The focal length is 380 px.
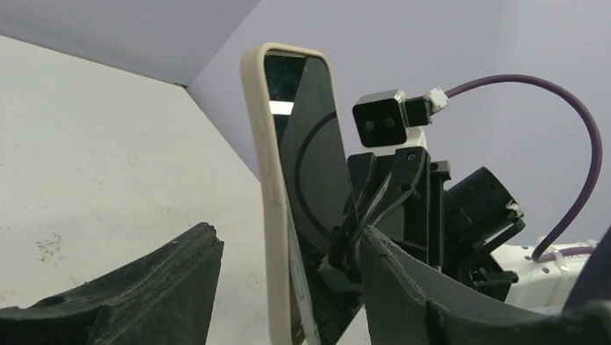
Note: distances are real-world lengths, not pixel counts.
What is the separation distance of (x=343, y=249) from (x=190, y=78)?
0.85 meters

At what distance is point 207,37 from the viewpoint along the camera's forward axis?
87.7cm

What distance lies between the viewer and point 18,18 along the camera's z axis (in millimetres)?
565

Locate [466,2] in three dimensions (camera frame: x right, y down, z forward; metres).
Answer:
(0.316, -0.333, 0.762)

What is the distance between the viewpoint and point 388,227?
0.24 m

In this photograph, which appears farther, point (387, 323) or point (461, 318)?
point (387, 323)

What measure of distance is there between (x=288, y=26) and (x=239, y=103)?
20.8 cm

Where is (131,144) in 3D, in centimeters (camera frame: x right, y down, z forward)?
(-26.5, -4.3, 57.7)

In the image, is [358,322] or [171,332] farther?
[358,322]

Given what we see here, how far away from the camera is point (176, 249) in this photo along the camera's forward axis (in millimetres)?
110

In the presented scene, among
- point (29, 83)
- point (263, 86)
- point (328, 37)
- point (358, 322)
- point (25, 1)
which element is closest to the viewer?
point (263, 86)

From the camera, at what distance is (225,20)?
34.22 inches

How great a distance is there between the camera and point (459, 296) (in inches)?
3.09

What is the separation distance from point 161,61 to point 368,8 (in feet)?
1.51

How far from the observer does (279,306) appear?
7.01 inches

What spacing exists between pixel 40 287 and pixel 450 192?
36.9 centimetres

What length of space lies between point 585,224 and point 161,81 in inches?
36.60

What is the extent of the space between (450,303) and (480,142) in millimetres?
756

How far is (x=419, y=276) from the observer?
0.09m

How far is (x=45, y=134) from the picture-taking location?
455 millimetres

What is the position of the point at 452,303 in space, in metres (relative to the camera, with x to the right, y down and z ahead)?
(0.029, 0.025, 0.074)

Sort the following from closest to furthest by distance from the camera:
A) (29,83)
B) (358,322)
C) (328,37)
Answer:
(29,83) → (358,322) → (328,37)
